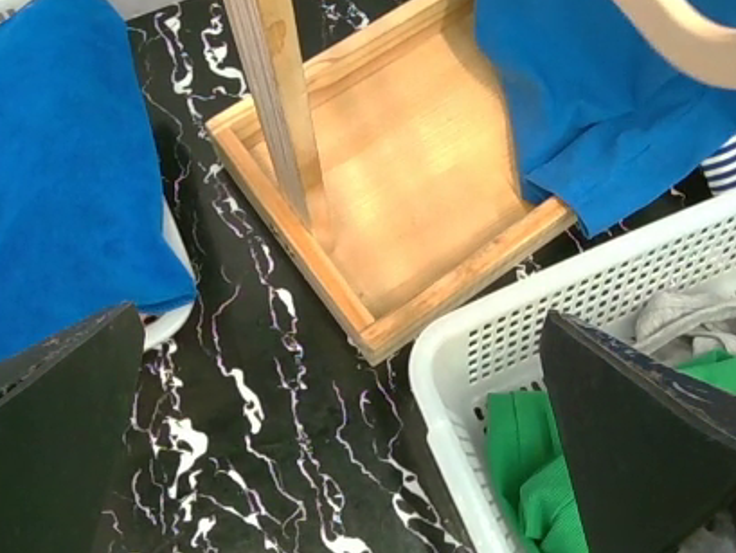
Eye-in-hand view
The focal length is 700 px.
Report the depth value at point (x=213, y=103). 637 mm
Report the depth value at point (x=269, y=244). 584 mm
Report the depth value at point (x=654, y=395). 99 mm
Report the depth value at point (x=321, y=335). 555 mm
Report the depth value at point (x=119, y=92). 498 mm
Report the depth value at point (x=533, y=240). 532 mm
